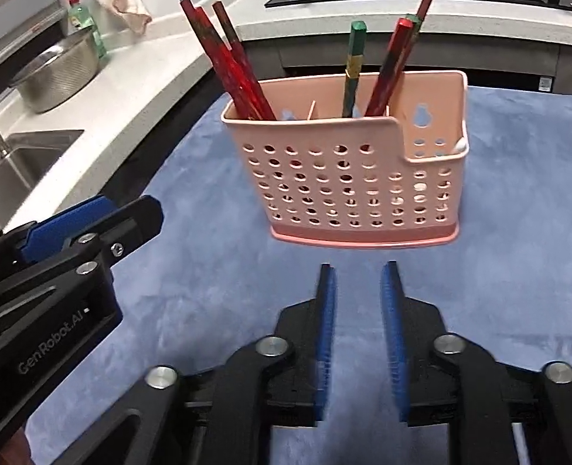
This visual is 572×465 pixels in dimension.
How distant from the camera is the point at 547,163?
0.327 m

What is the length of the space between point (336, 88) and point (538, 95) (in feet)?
1.130

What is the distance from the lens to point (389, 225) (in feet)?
1.016

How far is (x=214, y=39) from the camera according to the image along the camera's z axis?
258 mm

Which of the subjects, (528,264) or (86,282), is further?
(528,264)

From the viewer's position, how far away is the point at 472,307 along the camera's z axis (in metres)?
0.269

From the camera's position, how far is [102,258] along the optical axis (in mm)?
112

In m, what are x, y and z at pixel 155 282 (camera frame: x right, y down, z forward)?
(-0.146, 0.057, 0.384)

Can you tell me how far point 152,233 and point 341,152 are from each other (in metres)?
0.152

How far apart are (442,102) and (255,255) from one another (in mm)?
229

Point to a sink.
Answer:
[3, 174]

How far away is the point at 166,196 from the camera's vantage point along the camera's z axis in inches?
18.41

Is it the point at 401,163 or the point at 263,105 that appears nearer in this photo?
the point at 401,163

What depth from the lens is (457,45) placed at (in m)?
0.563

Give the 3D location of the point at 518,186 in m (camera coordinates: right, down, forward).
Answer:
(0.243, -0.044, 0.323)

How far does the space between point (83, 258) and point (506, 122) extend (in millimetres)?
463

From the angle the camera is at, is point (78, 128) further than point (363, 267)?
Yes

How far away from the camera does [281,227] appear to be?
360 mm

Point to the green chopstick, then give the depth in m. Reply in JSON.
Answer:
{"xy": [352, 67], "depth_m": 0.183}
